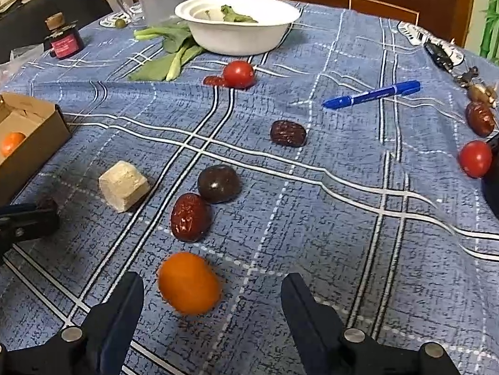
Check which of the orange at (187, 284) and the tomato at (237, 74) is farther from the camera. the tomato
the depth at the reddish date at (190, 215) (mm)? about 168 mm
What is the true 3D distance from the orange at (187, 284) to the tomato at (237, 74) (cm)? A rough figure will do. about 21 cm
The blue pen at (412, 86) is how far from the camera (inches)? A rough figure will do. about 9 in
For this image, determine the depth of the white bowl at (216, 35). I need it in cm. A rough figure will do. about 28 cm
